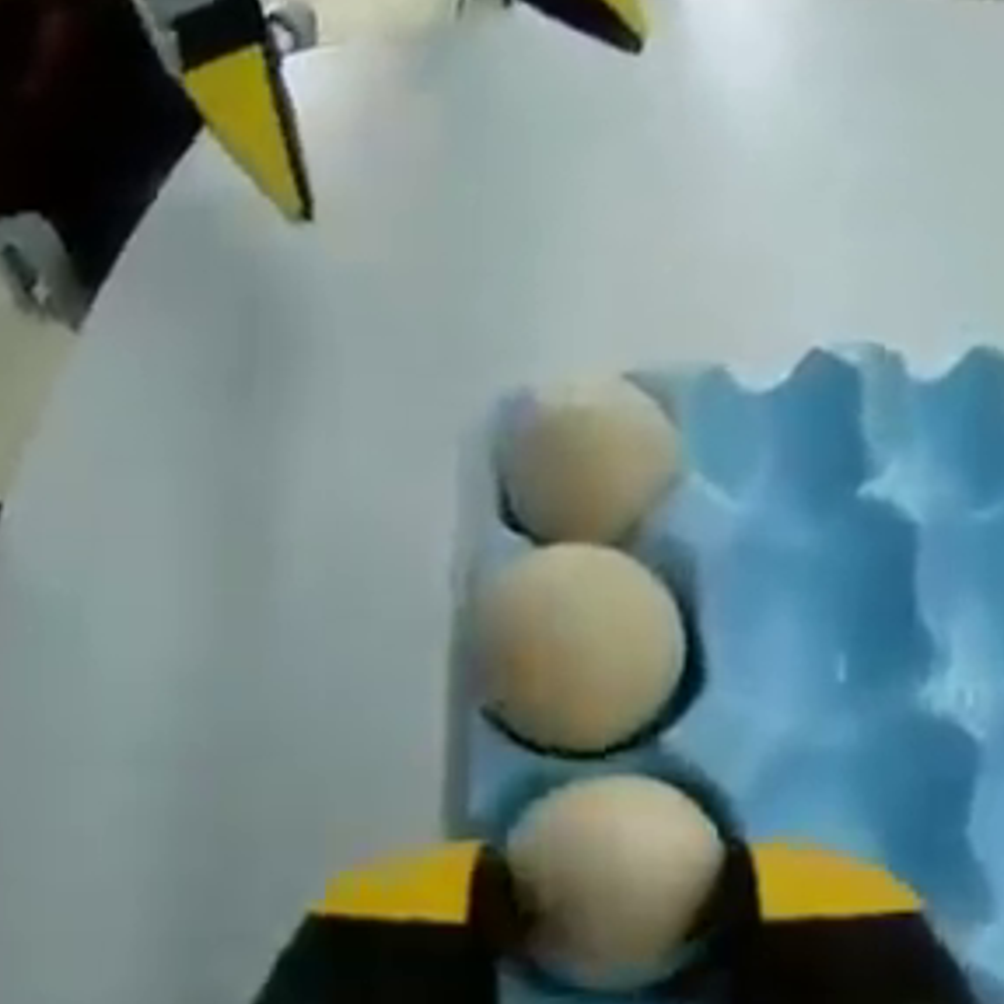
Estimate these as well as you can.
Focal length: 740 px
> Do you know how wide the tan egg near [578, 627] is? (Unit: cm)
about 3.8 centimeters
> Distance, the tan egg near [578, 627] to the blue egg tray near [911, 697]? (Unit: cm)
about 6.5 centimeters
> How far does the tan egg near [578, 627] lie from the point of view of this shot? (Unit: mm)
about 128 millimeters
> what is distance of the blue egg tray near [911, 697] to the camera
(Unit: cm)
about 12.9 centimeters
